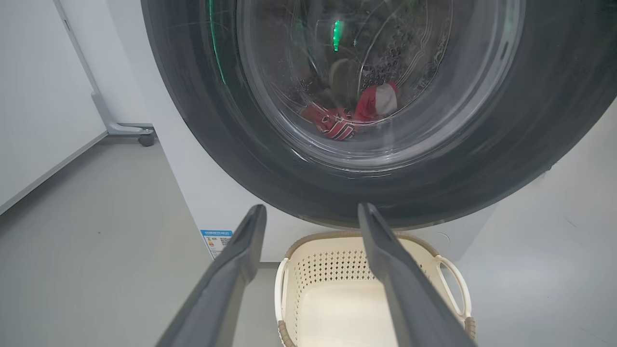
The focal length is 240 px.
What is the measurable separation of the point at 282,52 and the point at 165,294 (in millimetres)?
510

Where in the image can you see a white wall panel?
(38, 96)

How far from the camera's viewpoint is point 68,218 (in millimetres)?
640

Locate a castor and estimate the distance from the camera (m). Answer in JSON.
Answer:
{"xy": [140, 137], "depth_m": 0.920}

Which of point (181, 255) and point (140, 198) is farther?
point (140, 198)

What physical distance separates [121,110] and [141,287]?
73.8 centimetres

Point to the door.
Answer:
[530, 144]

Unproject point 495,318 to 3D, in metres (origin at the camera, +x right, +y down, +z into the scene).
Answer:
(0.360, 0.285, 0.434)

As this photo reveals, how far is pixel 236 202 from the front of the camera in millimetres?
405

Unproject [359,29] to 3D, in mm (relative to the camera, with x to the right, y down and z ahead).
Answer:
(73, -195, 324)

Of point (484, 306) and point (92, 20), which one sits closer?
point (484, 306)

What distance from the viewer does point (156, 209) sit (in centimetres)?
66.9

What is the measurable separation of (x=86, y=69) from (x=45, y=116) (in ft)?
0.720

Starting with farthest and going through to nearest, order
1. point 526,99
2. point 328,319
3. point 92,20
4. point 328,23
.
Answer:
point 92,20
point 328,319
point 328,23
point 526,99

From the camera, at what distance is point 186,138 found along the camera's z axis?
33.2 cm

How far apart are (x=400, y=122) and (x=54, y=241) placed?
861 millimetres

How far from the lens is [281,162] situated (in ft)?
1.050

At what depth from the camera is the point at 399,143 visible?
34.7 cm

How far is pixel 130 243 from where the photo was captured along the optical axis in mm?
575

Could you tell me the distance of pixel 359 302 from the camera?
0.458 metres
